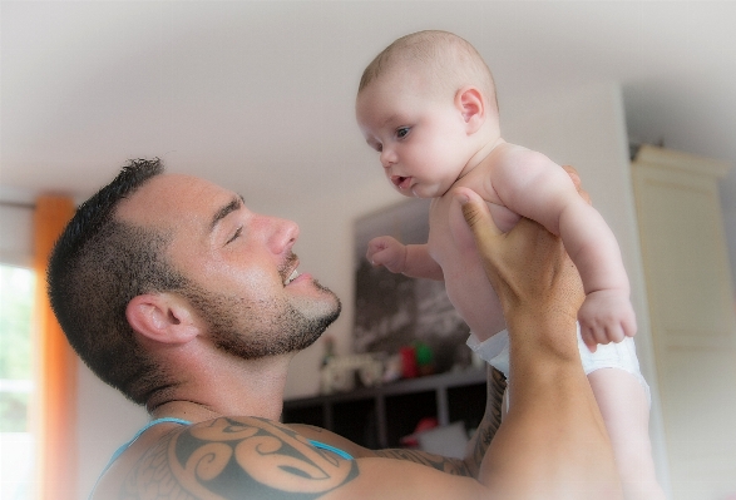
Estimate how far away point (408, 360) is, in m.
2.828
